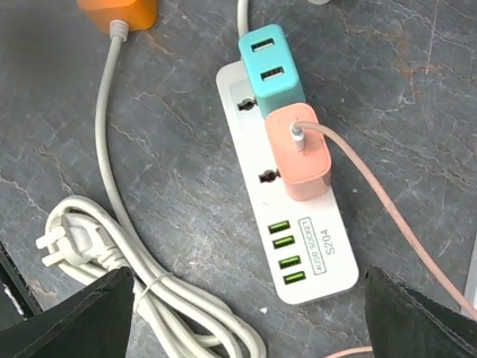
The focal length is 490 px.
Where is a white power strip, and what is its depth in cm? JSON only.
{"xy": [317, 245], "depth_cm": 28.4}
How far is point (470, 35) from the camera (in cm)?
32.1
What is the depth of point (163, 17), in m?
0.364
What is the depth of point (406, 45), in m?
0.327
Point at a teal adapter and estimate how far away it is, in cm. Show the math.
Position in the image: (263, 45)
Edges: (257, 30), (283, 107)
Size in pixels = sqrt((283 - 257)**2 + (107 - 30)**2) = 81 px
Actual size ~ 4.4 cm
Depth = focal length * actual size / size in pixels = 490 * 4.4 / 81 = 26.6 cm
